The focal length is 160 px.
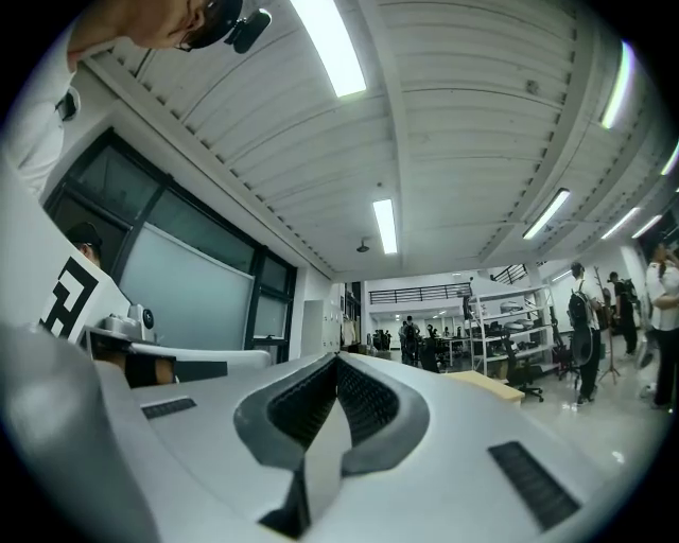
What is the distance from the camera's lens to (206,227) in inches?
66.52

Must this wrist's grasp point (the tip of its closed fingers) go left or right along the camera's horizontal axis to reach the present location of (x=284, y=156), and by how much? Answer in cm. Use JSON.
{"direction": "left", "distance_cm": 52.5}

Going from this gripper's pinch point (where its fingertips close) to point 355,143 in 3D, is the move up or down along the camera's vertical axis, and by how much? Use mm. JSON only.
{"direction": "up", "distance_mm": 1261}

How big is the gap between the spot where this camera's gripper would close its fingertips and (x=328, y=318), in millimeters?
2786

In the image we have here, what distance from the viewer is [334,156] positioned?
1.37 meters

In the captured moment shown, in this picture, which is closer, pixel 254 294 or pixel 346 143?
pixel 346 143

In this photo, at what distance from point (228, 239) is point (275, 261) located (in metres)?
0.97

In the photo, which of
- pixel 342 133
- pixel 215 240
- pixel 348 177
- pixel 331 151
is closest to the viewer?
pixel 342 133

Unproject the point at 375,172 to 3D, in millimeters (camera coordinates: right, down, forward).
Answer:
(390, -1088, 1512)

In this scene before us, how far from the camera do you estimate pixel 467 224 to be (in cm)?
210.6

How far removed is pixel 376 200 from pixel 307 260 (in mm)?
1885

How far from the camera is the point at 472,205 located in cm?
173.7

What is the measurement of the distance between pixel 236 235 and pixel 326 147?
1.70 meters

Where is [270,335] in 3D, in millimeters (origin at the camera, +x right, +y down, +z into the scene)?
(-1097, 978, 2394)

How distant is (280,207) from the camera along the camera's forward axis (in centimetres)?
205.0

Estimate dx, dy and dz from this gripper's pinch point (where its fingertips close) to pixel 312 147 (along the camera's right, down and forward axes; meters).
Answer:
(-0.236, -1.260, 1.178)

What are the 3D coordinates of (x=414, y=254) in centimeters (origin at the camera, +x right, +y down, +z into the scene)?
(157.2, -43.5, 312.6)

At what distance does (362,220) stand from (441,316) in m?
5.43

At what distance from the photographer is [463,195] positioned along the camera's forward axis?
163.0 centimetres

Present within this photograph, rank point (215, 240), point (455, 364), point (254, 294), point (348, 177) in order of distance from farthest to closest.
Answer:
point (455, 364) → point (254, 294) → point (215, 240) → point (348, 177)

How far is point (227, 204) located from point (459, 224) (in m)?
3.31

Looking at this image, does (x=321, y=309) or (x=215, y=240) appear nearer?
(x=215, y=240)

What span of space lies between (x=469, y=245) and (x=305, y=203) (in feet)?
10.20

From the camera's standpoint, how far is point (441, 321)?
5.43 metres

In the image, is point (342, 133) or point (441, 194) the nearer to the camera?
point (342, 133)

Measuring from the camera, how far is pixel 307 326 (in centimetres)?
266.1

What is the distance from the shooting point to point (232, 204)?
1.64m
